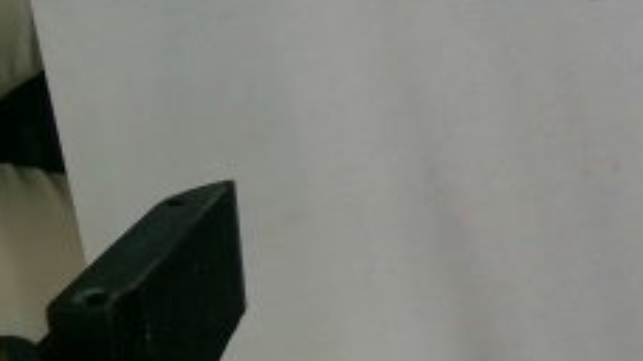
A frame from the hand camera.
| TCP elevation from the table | 123 mm |
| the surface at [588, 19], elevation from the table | 0 mm |
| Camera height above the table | 236 mm |
